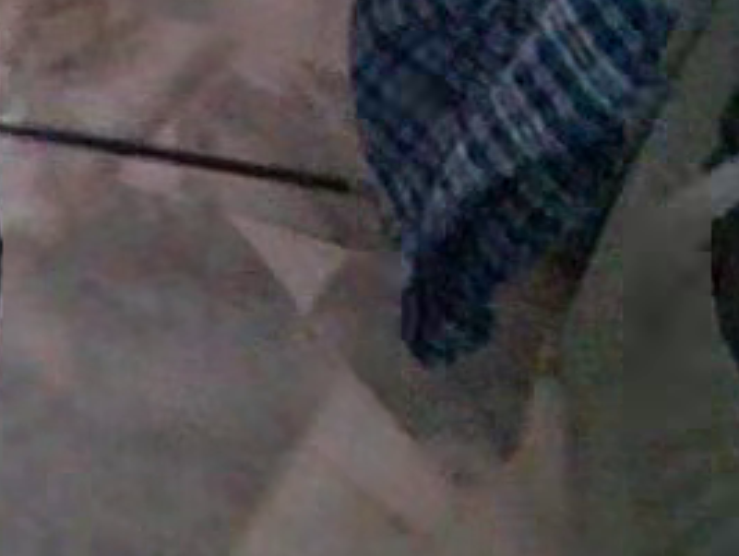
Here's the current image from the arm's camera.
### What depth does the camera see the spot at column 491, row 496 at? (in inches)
Depth: 36 inches.

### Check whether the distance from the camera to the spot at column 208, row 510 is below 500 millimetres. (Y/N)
N

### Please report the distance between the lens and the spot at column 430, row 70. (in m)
The depth is 0.58 metres.

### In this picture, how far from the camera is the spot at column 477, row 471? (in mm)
Its depth is about 933 millimetres.

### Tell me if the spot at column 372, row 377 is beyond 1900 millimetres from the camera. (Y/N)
N

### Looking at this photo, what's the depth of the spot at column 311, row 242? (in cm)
It's roughly 105 centimetres from the lens.

